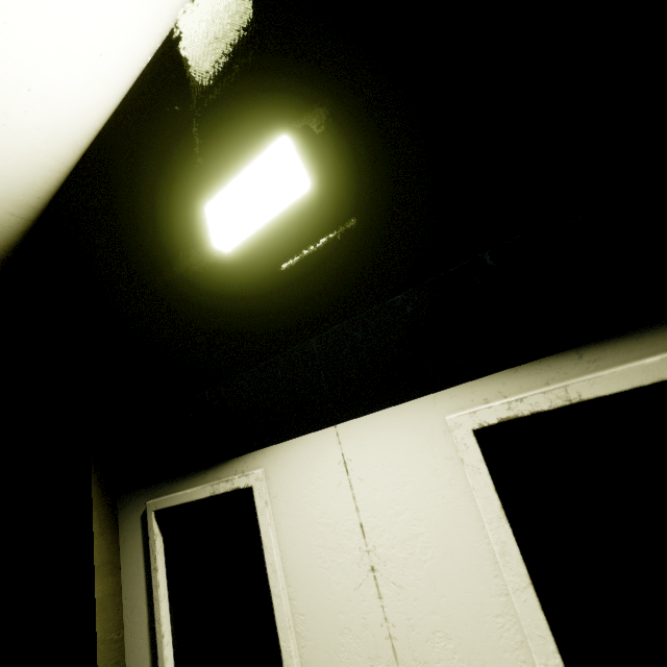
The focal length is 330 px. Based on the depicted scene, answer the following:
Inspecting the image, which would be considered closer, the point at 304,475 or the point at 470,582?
the point at 470,582

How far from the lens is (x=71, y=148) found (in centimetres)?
137

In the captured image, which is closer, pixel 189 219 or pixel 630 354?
pixel 630 354

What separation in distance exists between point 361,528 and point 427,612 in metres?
0.26

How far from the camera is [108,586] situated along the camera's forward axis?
1656 mm

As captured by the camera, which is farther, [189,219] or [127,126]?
[189,219]

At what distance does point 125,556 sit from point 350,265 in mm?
1878

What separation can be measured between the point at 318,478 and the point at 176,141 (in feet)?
4.97

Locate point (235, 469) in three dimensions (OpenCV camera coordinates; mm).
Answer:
(-402, 555, 1360)

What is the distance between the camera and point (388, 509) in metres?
0.99

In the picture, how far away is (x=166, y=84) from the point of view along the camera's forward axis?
1.25m

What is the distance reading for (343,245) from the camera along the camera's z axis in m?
1.06

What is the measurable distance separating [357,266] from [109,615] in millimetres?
2042

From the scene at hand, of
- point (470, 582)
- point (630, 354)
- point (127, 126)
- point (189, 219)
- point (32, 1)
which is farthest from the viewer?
point (189, 219)

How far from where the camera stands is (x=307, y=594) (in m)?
1.10

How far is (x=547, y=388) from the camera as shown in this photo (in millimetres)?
814

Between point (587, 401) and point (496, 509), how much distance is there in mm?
338

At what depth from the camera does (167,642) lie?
1450 mm

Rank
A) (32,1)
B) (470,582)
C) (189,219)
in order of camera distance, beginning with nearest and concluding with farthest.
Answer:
(470,582), (32,1), (189,219)

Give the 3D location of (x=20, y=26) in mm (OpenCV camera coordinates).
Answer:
(-944, -925, 1005)

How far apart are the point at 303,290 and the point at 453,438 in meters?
0.65

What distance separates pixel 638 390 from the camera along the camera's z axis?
0.74 metres

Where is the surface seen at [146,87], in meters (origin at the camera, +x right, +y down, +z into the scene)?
(-0.69, -0.92, 1.24)
